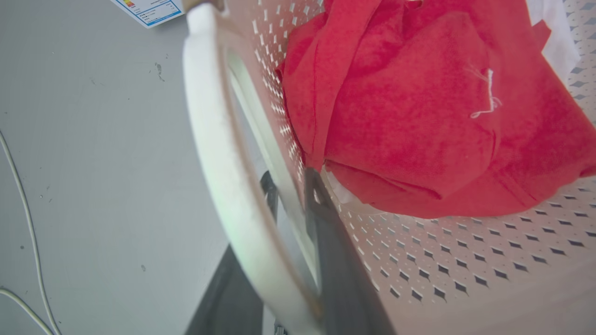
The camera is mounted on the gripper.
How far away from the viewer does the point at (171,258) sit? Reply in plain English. Somewhere near 0.47 metres.
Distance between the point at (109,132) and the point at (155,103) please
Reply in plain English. The distance is about 0.13 metres.
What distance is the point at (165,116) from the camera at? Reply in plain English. It's about 0.48 metres away.
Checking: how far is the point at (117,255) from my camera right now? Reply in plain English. It's about 0.48 metres away.
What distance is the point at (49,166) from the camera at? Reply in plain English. About 0.51 metres.
